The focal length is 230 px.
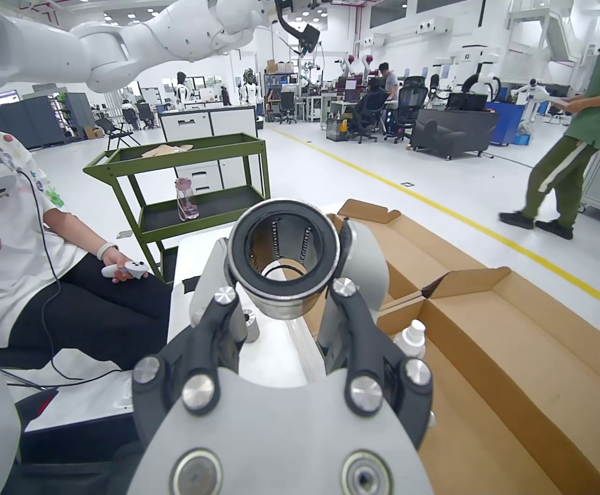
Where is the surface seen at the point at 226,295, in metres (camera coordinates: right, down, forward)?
(-0.026, 0.022, 0.087)

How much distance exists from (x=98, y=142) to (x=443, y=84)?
6.761 metres

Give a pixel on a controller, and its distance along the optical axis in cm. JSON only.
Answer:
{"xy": [129, 269], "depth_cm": 66.0}

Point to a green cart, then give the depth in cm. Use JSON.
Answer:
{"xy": [187, 187], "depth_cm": 115.2}

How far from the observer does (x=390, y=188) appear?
2.389 m

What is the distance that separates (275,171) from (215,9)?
263.2cm

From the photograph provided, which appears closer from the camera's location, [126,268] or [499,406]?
[499,406]

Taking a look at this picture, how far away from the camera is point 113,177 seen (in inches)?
32.05

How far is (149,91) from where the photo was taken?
4.746 meters

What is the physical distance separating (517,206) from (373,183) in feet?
4.397

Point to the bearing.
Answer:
[283, 263]

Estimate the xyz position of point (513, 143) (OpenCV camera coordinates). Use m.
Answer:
(3.823, -1.643, 3.575)

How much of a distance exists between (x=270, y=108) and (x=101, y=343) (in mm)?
6351

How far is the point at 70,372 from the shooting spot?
1.936ft

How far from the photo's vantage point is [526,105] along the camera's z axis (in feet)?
10.874

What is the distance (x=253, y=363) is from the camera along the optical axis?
373mm

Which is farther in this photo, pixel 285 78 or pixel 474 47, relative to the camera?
pixel 285 78

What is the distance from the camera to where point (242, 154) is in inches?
39.00

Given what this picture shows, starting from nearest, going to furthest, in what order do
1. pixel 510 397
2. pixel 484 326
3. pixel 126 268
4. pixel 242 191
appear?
pixel 510 397
pixel 484 326
pixel 126 268
pixel 242 191

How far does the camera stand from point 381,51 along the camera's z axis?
17.780 feet
